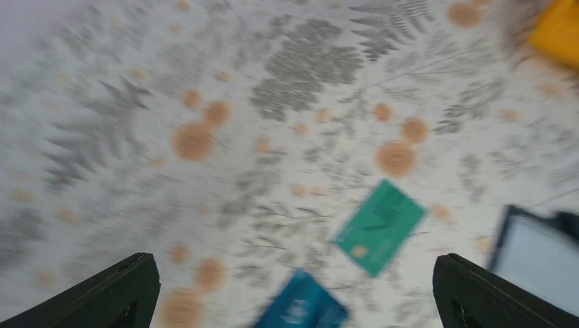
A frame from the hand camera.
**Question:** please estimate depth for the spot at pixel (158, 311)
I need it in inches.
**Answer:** 10.8 in.

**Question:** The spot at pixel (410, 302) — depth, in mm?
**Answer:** 265 mm.

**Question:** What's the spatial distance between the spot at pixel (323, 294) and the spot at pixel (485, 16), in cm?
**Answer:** 37.9 cm.

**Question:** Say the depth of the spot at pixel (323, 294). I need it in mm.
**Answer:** 271 mm.

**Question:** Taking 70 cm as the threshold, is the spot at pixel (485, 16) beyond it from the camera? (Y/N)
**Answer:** N.

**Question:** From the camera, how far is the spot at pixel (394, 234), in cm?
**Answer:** 28.5 cm.

